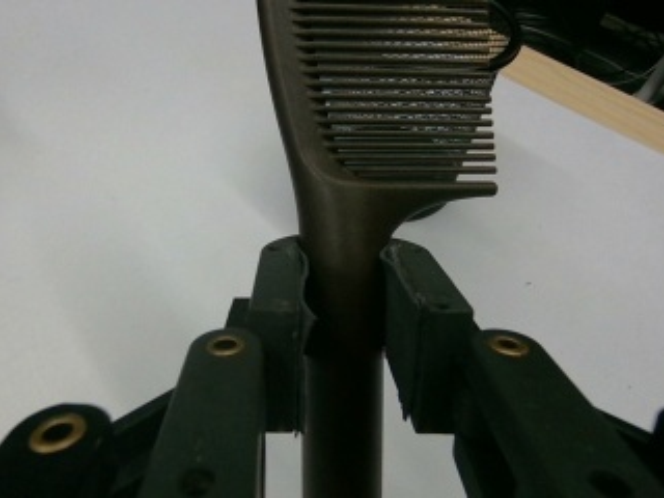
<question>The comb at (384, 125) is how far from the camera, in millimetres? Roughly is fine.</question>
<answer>99mm</answer>
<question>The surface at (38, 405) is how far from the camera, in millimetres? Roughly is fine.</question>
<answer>189mm</answer>
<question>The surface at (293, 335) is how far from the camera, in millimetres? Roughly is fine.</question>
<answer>74mm</answer>
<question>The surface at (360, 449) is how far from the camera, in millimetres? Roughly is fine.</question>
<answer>97mm</answer>
